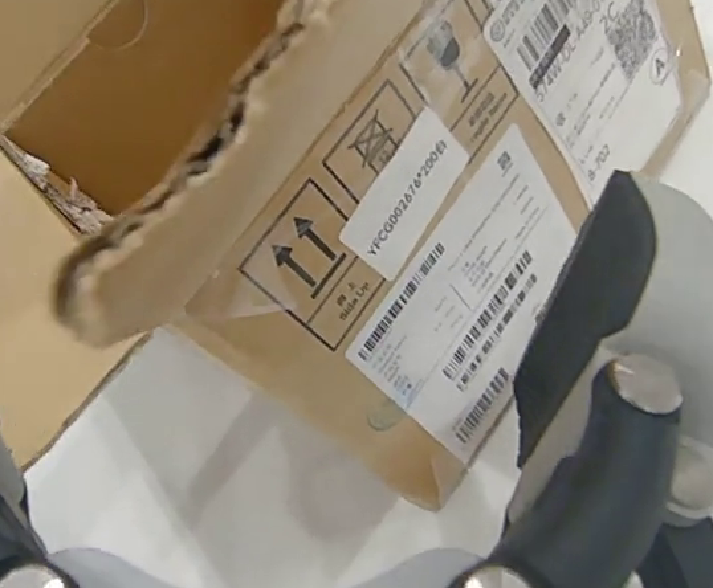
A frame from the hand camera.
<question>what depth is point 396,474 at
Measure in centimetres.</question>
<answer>25.6 cm</answer>
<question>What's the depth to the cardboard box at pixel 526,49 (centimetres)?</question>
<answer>21.4 cm</answer>
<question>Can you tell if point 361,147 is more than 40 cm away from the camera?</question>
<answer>no</answer>
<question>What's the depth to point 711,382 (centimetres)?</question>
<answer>9.0 cm</answer>
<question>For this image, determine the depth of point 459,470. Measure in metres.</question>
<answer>0.284 m</answer>
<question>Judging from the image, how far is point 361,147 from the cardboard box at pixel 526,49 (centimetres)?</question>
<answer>7.7 cm</answer>
